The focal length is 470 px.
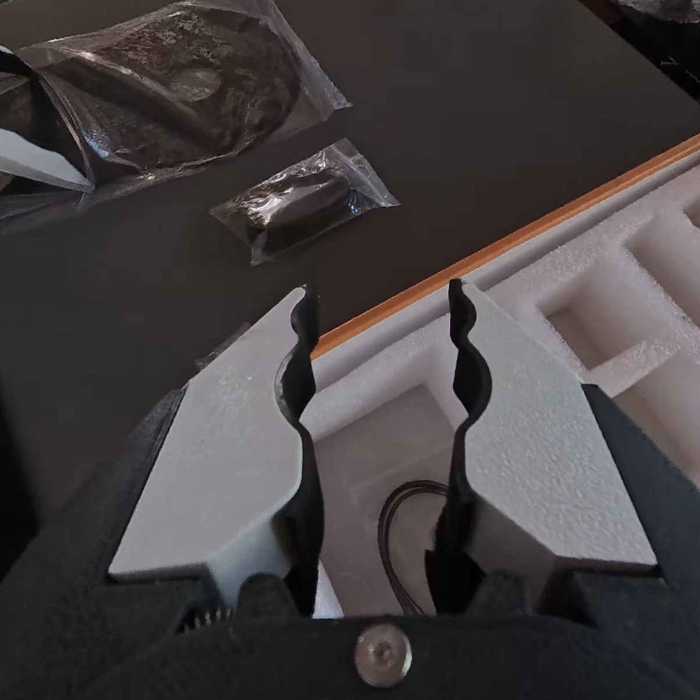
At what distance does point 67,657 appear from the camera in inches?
2.31

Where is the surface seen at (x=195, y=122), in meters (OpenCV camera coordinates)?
(-0.109, -0.168, 0.346)

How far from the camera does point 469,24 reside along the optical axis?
0.357 metres

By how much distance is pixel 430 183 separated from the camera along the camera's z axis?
310 mm

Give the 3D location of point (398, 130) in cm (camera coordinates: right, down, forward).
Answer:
(3.8, -15.9, 32.8)

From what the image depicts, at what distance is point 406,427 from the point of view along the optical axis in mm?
250

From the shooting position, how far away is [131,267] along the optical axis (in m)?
0.310

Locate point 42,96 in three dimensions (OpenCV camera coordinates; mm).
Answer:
(-226, -192, 366)

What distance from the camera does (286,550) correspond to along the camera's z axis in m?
0.074

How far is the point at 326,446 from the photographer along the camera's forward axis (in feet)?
0.826

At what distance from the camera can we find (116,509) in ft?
0.245

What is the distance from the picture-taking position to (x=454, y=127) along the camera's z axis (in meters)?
0.324
